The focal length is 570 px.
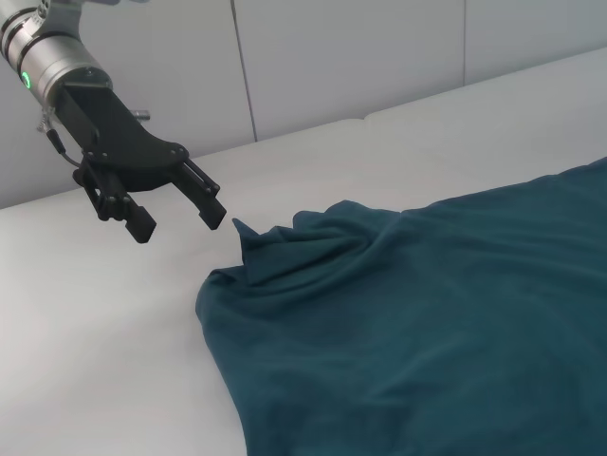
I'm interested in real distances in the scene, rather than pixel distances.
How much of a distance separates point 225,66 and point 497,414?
0.618 meters

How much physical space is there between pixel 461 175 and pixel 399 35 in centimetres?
32.9

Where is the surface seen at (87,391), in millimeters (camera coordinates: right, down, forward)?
(-166, 122, 436)

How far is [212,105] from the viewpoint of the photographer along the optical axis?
836 millimetres

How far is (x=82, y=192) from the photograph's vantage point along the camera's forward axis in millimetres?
784

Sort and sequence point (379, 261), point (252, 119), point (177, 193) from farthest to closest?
point (252, 119)
point (177, 193)
point (379, 261)

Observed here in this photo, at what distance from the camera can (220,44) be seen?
79.9 centimetres

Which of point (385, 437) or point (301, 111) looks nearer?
point (385, 437)

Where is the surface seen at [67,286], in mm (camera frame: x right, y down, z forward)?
(-240, 57, 575)

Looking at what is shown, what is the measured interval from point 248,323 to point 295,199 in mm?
238

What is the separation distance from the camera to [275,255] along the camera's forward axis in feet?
1.783

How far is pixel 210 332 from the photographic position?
0.469m

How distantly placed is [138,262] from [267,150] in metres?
0.306

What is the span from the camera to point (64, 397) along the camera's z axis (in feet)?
1.420

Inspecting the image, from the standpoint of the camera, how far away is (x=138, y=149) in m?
0.468

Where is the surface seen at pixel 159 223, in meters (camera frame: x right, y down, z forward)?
(-0.175, -0.007, 0.672)

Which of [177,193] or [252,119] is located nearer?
[177,193]

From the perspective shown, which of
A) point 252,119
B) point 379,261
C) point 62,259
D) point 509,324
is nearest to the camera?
point 509,324

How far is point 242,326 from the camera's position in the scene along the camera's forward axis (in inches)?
18.47

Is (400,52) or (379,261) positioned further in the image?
(400,52)

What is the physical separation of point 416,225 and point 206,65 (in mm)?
412

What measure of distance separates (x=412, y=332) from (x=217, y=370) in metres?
0.151

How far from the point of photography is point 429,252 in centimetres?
53.1
